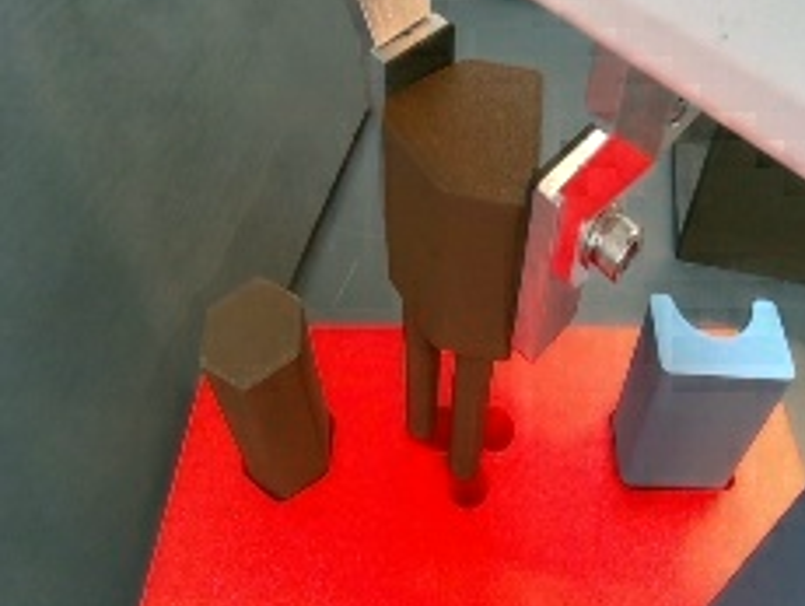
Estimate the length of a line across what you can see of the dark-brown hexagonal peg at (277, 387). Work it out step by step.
Actual span ≈ 2.9 cm
Opposite edges: (220, 402), (315, 378)
Apparent span = √((315 − 220)² + (402 − 378)²) = 98 px
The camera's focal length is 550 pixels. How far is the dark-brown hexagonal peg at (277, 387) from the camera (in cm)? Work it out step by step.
Distance from the camera = focal length × actual span / apparent span = 550 × 2.9 / 98 = 16.3 cm
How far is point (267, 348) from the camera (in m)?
0.162
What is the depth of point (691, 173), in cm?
34.1
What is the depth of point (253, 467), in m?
0.191
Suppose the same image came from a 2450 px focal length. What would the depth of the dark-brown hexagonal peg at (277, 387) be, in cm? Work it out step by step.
Distance from the camera = focal length × actual span / apparent span = 2450 × 2.9 / 98 = 72.5 cm
